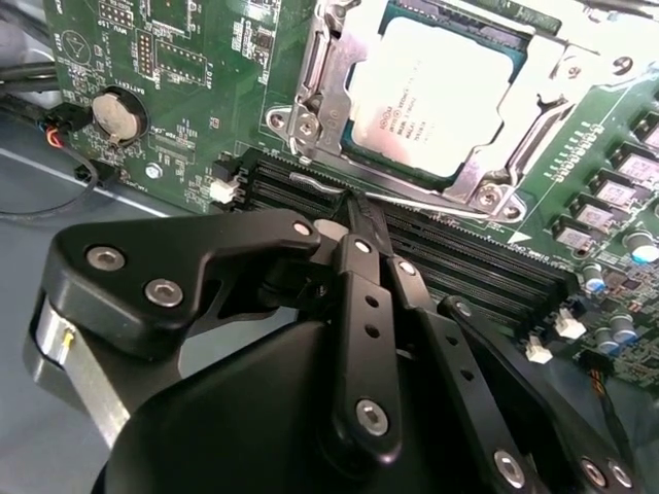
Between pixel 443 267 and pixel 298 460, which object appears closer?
pixel 298 460

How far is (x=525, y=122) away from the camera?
0.416 ft

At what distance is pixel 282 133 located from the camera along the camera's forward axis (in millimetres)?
156

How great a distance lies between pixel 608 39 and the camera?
0.364 feet

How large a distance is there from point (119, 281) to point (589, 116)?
138 mm

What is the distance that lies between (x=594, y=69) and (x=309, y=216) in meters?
0.110

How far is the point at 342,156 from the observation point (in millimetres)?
152

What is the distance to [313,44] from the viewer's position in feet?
0.422

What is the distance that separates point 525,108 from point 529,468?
10.0cm

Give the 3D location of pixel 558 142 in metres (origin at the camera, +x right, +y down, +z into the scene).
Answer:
(0.076, -0.033, 0.133)

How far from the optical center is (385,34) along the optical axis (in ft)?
0.392

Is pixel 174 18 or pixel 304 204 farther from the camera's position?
pixel 304 204

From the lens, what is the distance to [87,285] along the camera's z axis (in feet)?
0.223

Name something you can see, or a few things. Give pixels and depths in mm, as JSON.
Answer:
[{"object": "thin metal socket lever", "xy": [432, 204], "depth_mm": 156}, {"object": "cpu", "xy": [432, 94], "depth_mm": 126}]

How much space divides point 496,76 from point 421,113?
0.024 meters

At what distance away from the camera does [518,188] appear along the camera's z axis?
0.147 meters

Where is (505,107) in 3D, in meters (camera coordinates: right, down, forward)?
(0.054, -0.042, 0.125)

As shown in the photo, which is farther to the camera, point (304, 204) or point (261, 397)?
point (304, 204)
